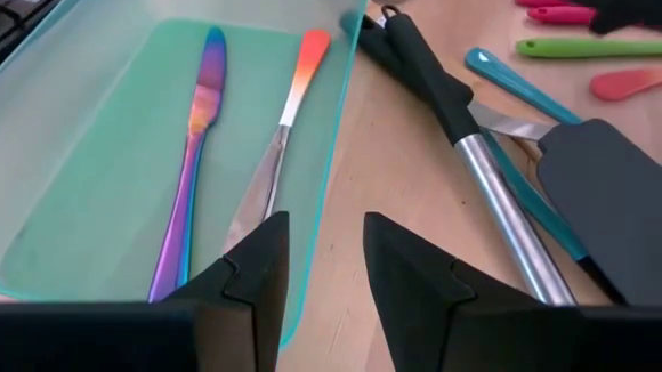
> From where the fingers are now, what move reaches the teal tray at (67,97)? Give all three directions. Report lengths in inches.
7.1 inches to the left, 0.2 inches up, 7.1 inches forward
